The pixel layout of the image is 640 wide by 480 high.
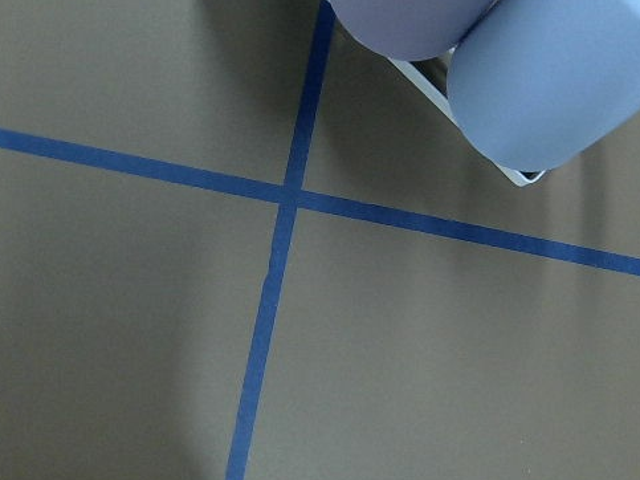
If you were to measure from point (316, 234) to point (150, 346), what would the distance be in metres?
0.109

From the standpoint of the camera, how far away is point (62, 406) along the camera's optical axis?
0.330 meters

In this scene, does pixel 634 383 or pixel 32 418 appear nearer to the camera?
pixel 32 418

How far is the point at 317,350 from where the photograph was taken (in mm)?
340

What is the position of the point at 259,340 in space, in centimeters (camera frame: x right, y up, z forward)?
(-3.4, -5.5, 33.9)

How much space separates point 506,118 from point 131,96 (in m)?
0.201

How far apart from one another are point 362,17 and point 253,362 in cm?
18.6

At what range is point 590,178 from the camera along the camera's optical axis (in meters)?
0.356

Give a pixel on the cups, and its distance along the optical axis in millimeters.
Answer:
(590,40), 210 millimeters

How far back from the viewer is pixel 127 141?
1.114 ft

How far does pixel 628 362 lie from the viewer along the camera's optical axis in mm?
352

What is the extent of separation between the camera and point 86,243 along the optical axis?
0.335m

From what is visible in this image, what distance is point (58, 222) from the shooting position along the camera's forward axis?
335 millimetres

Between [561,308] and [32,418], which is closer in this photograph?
[32,418]

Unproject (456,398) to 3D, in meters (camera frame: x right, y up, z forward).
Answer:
(0.078, -0.091, 0.344)

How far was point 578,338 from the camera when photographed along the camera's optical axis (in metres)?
0.351

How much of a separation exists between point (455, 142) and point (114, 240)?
0.197 meters
